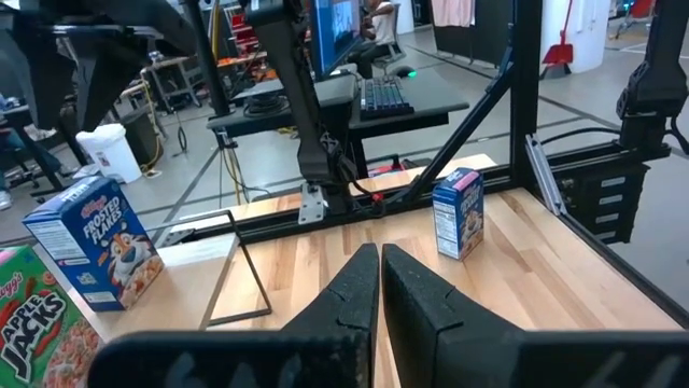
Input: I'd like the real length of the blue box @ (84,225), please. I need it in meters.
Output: Around 0.127 m, longest side.
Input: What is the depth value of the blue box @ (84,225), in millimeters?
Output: Roughly 321 mm from the viewpoint.
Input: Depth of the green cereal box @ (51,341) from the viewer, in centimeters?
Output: Approximately 26.1 cm.
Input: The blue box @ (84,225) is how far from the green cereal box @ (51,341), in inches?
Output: Close to 4.1 in.
